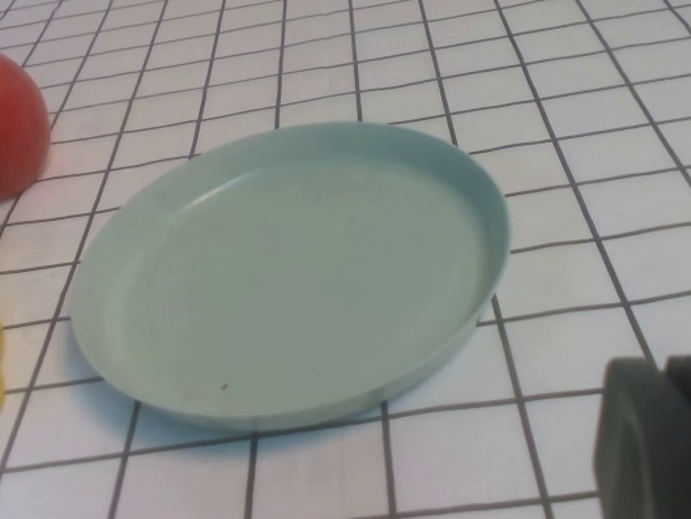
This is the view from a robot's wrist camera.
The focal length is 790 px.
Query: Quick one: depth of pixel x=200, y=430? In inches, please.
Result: 12.5 in or so.
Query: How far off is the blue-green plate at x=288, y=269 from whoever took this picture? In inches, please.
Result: 14.7 in, roughly.
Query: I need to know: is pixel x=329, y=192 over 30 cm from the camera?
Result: yes
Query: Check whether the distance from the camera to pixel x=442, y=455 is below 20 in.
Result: yes
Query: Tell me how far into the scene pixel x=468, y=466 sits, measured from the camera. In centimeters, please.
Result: About 28.1 cm from the camera.
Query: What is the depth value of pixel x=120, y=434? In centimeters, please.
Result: Approximately 32.4 cm.
